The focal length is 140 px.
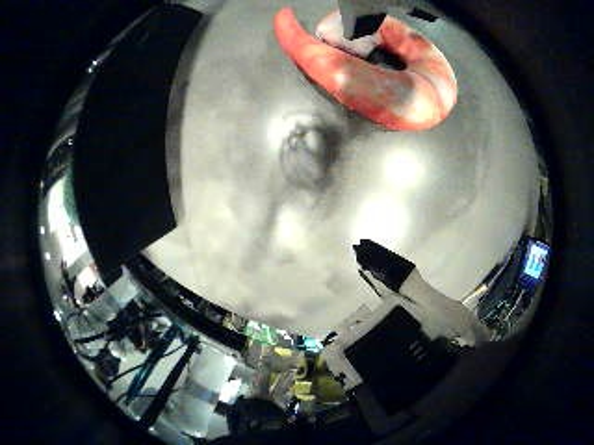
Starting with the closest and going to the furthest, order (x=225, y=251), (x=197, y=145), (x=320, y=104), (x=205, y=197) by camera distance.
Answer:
(x=320, y=104), (x=197, y=145), (x=205, y=197), (x=225, y=251)

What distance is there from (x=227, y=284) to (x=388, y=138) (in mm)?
284

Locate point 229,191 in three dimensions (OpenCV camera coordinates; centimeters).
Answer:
(-6.9, -2.9, 14.0)

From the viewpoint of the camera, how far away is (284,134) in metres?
0.108

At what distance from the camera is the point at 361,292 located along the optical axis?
0.158 m

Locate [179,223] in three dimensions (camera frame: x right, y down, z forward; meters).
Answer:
(-0.179, 0.006, 0.180)

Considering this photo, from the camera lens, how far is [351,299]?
166mm

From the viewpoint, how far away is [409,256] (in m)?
0.127

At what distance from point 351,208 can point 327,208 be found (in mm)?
22

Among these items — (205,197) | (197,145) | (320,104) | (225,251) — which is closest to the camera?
(320,104)

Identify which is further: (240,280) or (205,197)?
(240,280)

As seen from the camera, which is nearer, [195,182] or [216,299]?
[195,182]

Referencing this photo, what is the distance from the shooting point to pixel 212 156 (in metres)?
0.128

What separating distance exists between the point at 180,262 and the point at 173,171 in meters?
0.179

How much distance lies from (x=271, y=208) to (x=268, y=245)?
45 mm

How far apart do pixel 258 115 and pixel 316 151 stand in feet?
0.201

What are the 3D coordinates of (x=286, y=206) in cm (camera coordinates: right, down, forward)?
(-0.7, -1.2, 13.4)

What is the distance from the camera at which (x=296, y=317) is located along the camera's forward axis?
0.206m

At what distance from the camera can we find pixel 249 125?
0.360ft

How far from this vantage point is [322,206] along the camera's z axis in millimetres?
127

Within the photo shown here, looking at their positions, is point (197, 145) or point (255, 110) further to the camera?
point (197, 145)

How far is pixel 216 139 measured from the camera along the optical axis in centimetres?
12.0

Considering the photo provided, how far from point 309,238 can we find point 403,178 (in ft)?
0.349
